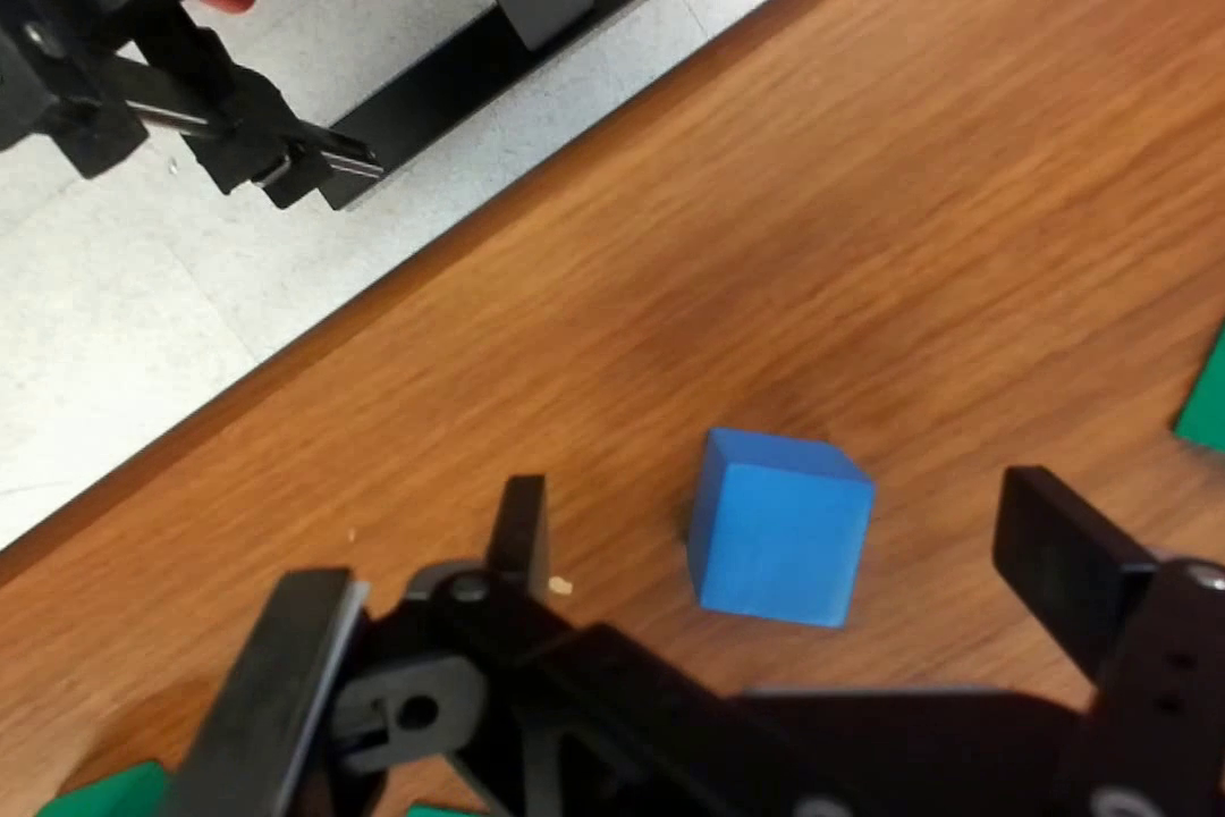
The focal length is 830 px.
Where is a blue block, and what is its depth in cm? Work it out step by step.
Position in the image: (784, 491)
Endpoints: (764, 616), (795, 440)
Span in pixels = √((795 − 764)² + (616 − 440)²) = 179 px
True span ≈ 3.7 cm
Distance = focal length × true span ÷ span in pixels = 830 × 3.7 ÷ 179 = 17.2 cm
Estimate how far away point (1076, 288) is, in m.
0.18
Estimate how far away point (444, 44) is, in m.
0.84
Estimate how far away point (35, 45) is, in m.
0.16
